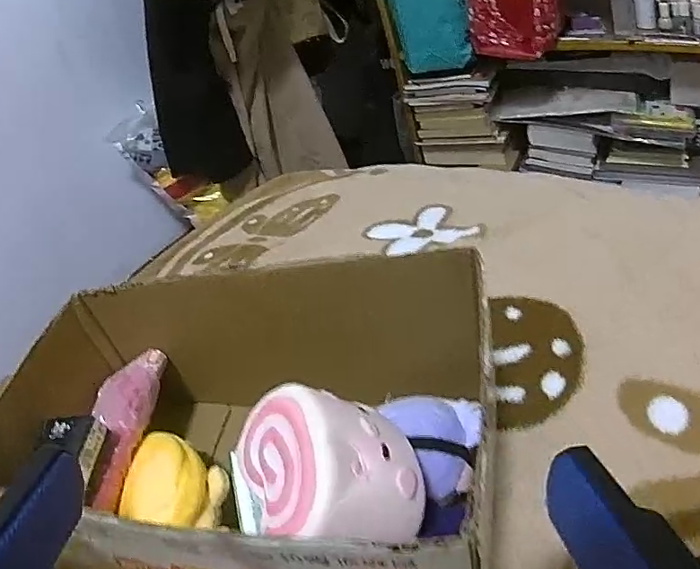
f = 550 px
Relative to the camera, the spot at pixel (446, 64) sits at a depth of 107 centimeters.
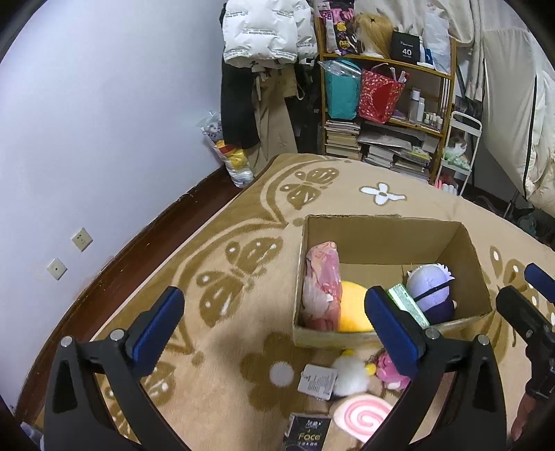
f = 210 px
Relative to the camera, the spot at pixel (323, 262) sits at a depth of 27 centimeters.
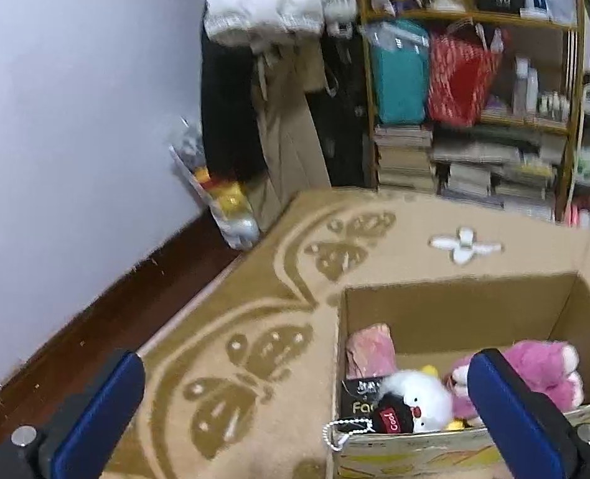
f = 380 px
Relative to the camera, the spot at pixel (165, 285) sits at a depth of 135 centimeters.
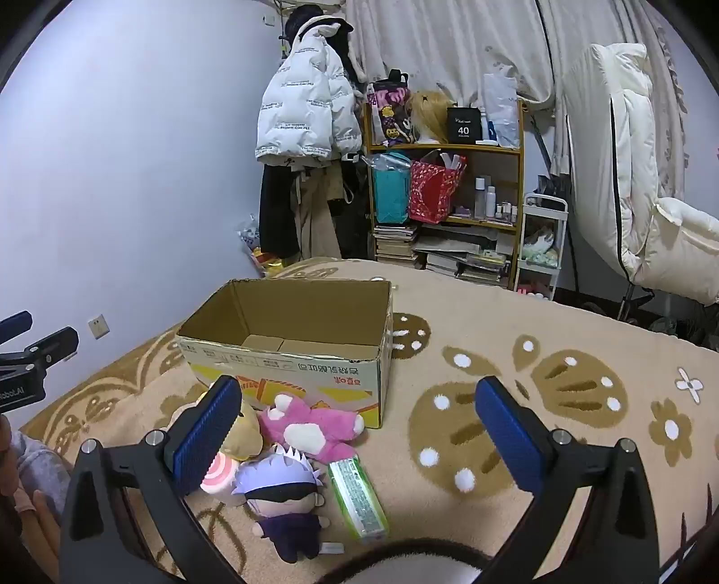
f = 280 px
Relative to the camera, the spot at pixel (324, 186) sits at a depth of 125 centimeters.
